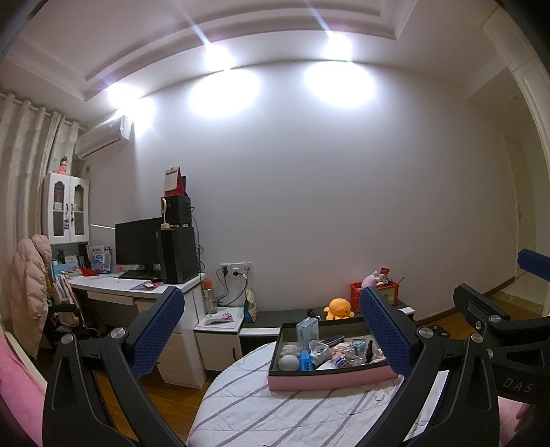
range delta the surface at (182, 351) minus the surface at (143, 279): -30 centimetres
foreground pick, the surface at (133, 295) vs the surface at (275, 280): The surface at (133, 295)
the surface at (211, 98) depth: 162 centimetres
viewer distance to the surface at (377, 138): 151 centimetres
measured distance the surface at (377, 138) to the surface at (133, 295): 215 centimetres
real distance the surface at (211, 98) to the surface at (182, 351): 200 centimetres
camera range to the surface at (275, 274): 156 centimetres
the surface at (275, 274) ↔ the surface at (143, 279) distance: 101 centimetres
